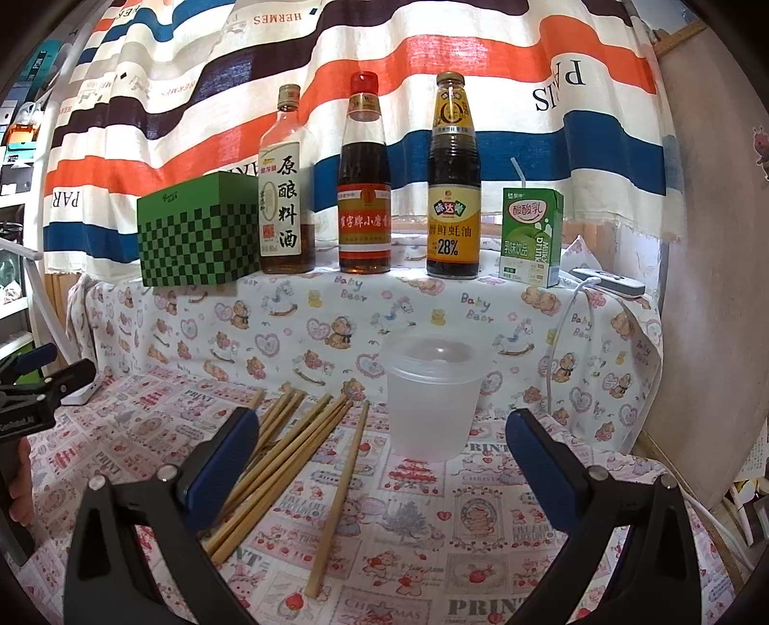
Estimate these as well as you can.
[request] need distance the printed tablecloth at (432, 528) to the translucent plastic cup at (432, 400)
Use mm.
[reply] 98 mm
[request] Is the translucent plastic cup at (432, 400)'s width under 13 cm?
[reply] yep
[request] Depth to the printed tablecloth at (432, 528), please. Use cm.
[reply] 17.1 cm
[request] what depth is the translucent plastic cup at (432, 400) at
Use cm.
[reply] 21.5 cm
